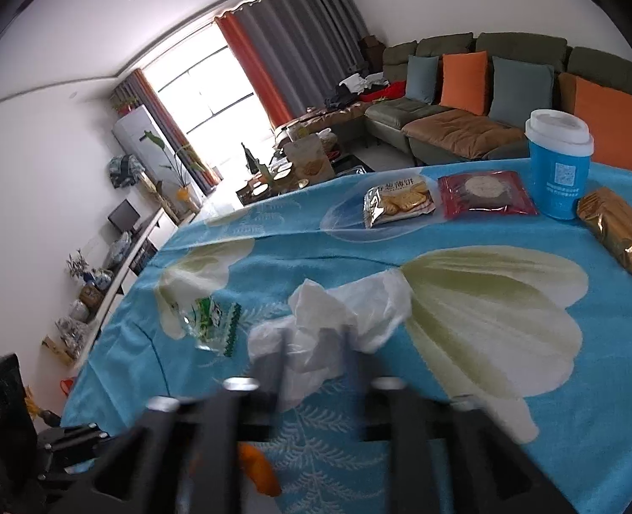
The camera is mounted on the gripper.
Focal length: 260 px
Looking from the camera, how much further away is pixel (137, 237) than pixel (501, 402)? The gap is 1.93 metres.
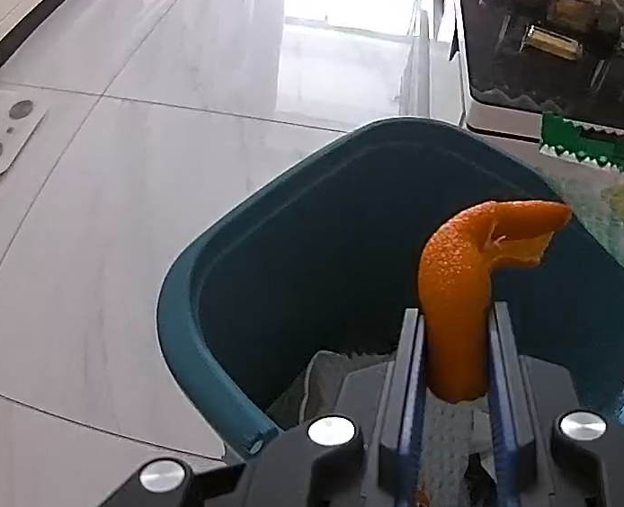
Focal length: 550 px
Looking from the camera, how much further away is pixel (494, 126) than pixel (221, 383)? The gap is 0.56 metres.
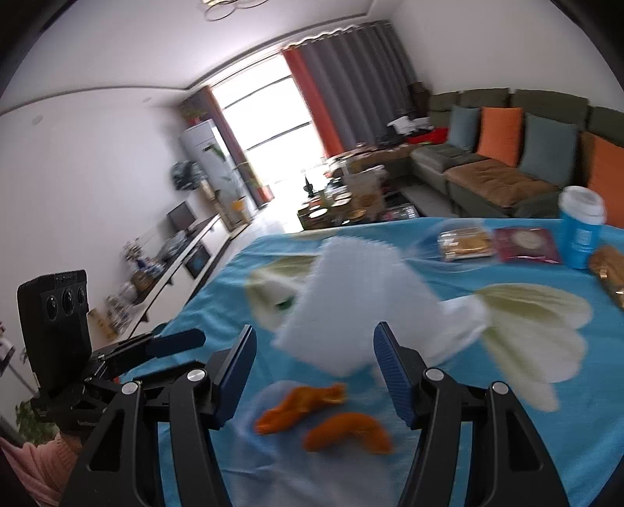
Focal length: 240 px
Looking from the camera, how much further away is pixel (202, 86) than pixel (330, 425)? The gap is 2.27 metres.
